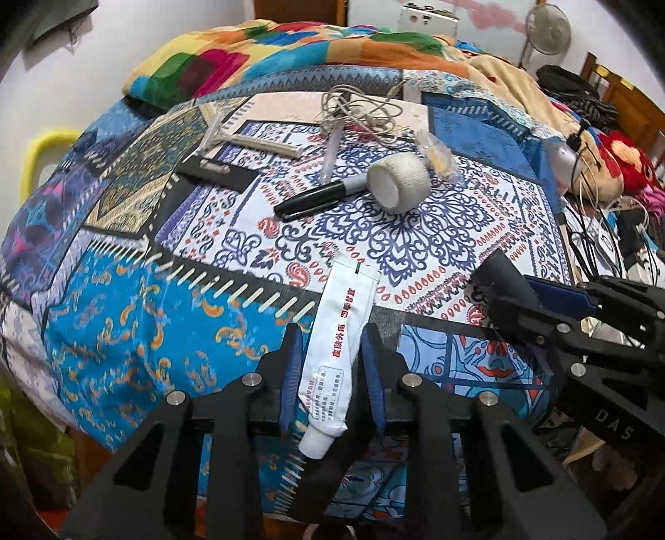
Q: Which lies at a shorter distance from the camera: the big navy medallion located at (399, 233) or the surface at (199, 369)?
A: surface at (199, 369)
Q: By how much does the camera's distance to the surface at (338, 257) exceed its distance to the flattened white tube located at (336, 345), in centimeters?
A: 3.2
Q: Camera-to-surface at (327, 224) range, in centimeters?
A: 16.0
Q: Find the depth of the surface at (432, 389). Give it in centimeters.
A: 7.0
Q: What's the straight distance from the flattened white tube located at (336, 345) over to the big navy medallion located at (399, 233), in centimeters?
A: 8.3
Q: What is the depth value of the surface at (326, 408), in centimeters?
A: 10.2
